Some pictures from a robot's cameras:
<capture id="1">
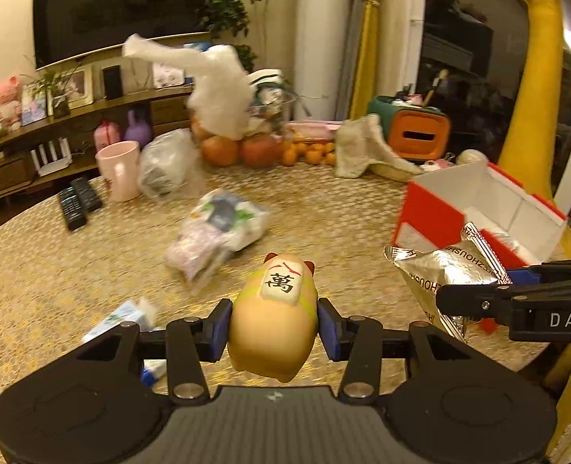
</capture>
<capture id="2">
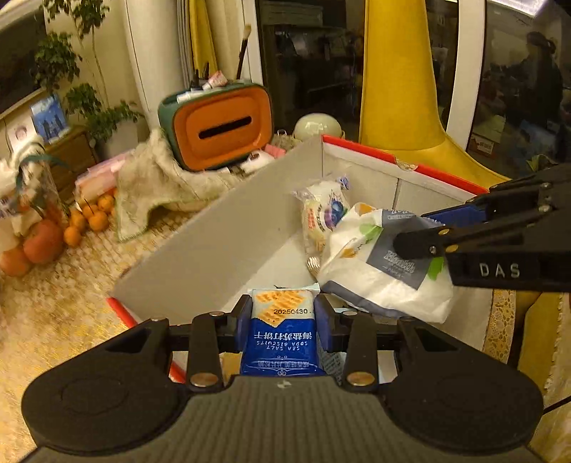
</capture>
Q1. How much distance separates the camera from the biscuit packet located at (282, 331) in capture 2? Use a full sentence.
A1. The biscuit packet located at (282, 331) in capture 2 sits 12.8 centimetres from the camera.

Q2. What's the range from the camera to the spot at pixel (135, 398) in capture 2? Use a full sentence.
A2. The distance from the camera to the spot at pixel (135, 398) in capture 2 is 4.6 centimetres.

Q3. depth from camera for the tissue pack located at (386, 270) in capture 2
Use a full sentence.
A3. The tissue pack located at (386, 270) in capture 2 is at a depth of 17.2 centimetres.

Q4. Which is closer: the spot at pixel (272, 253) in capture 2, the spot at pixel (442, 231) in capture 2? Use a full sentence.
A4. From the camera's viewpoint, the closer of the spot at pixel (272, 253) in capture 2 and the spot at pixel (442, 231) in capture 2 is the spot at pixel (442, 231) in capture 2.

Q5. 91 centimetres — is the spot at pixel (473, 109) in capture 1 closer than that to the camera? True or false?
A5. false

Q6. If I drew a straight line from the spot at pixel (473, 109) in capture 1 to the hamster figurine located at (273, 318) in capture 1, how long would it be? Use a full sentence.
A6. The direct distance between the spot at pixel (473, 109) in capture 1 and the hamster figurine located at (273, 318) in capture 1 works out to 291.5 centimetres.

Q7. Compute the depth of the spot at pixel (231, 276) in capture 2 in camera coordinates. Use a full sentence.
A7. The estimated depth of the spot at pixel (231, 276) in capture 2 from the camera is 25.9 centimetres.

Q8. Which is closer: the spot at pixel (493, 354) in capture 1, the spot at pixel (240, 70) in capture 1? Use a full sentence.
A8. Comparing the spot at pixel (493, 354) in capture 1 and the spot at pixel (240, 70) in capture 1, the smaller distance from the camera belongs to the spot at pixel (493, 354) in capture 1.

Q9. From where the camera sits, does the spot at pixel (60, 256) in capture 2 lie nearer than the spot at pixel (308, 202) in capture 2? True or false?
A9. false

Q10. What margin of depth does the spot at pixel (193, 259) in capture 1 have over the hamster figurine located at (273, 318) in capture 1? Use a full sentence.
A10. Relative to the camera, the spot at pixel (193, 259) in capture 1 is deeper than the hamster figurine located at (273, 318) in capture 1 by 19.5 centimetres.

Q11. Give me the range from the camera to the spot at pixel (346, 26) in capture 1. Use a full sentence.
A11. The distance between the lens and the spot at pixel (346, 26) in capture 1 is 139.0 centimetres.

